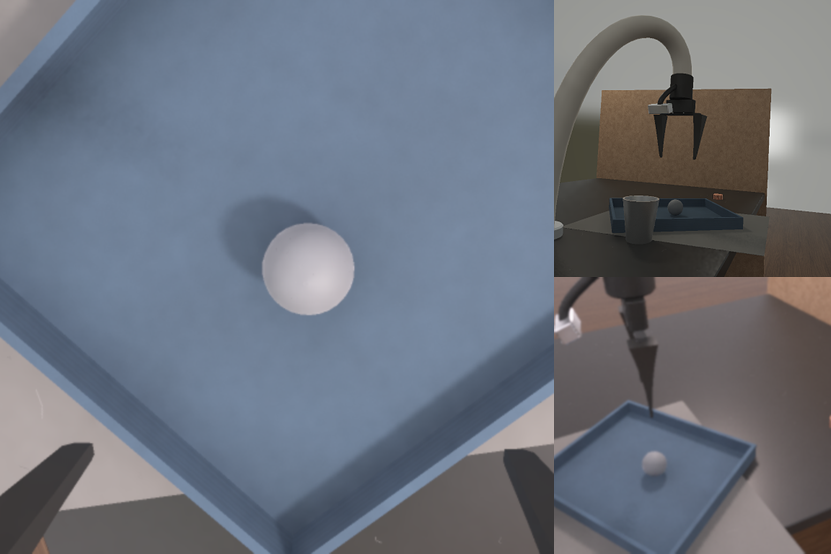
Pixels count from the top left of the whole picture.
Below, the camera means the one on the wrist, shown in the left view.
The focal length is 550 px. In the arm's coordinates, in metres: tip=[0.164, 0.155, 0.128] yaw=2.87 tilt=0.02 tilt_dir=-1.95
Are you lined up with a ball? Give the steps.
Ball: pixel (308, 269)
Going straight down, the gripper lands at: (318, 293)
Gap right in the picture ≈ -0.004 m
Gap up in the picture ≈ 0.011 m
Picture right, in the arm's axes = (cos(yaw), sin(yaw)) = (cos(2.87), sin(2.87)) = (-0.963, 0.268)
Picture up, in the arm's axes = (-sin(yaw), cos(yaw)) = (-0.268, -0.963)
Move = gap right × picture right + gap up × picture up = -0.004 × (-0.963, 0.268) + 0.011 × (-0.268, -0.963) = (0.001, -0.012) m
New position = tip + move = (0.164, 0.155) + (0.001, -0.012) = (0.165, 0.143) m
Length of the move = √(0.001² + (-0.012)²) = 0.012 m
Lined up (within 0.02 m)? 0.012 < 0.02, so yes
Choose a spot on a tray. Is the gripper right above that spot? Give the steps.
Tray: pixel (377, 133)
Going straight down, the gripper lands at: (318, 293)
Gap right in the picture ≈ 0.026 m
Gap up in the picture ≈ 0.065 m
Picture right, in the arm's axes = (cos(yaw), sin(yaw)) = (cos(2.87), sin(2.87)) = (-0.963, 0.268)
Picture up, in the arm's axes = (-sin(yaw), cos(yaw)) = (-0.268, -0.963)
Move = gap right × picture right + gap up × picture up = 0.026 × (-0.963, 0.268) + 0.065 × (-0.268, -0.963) = (-0.042, -0.056) m
New position = tip + move = (0.164, 0.155) + (-0.042, -0.056) = (0.122, 0.099) m
Length of the move = √((-0.042)² + (-0.056)²) = 0.070 m
Lined up (within 0.02 m)? 0.070 ≥ 0.02, so no
